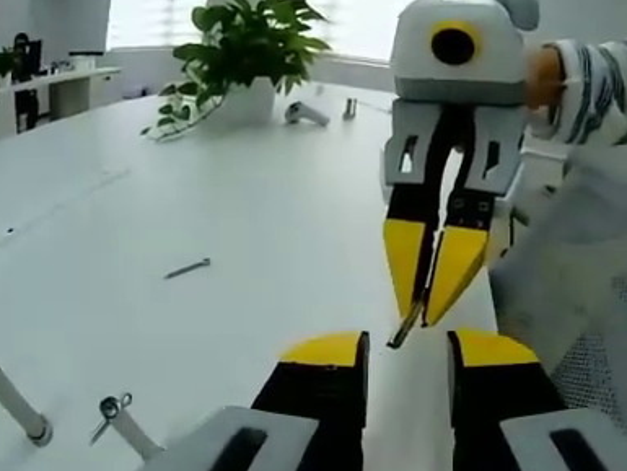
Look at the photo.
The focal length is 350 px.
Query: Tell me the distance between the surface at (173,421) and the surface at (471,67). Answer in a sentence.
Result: The distance from the surface at (173,421) to the surface at (471,67) is 28.2 cm.
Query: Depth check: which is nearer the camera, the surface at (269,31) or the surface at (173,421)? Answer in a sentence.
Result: Comparing the surface at (269,31) with the surface at (173,421), the nearer to the camera is the surface at (173,421).
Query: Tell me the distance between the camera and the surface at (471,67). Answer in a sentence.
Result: The camera sees the surface at (471,67) at a depth of 14.7 cm.
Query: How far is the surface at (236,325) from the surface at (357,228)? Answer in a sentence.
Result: Going straight from the surface at (236,325) to the surface at (357,228) covers 21.3 cm.
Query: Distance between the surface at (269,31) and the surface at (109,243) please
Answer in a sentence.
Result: As the crow flies, the surface at (269,31) to the surface at (109,243) is 63.8 cm.
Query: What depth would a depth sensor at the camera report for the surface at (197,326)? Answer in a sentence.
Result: The depth of the surface at (197,326) is 27.5 cm.
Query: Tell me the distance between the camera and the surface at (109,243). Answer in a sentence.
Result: From the viewpoint of this photo, the surface at (109,243) is 36.1 cm away.
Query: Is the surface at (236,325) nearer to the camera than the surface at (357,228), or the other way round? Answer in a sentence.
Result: When the surface at (357,228) and the surface at (236,325) are compared by distance to the camera, the closer is the surface at (236,325).
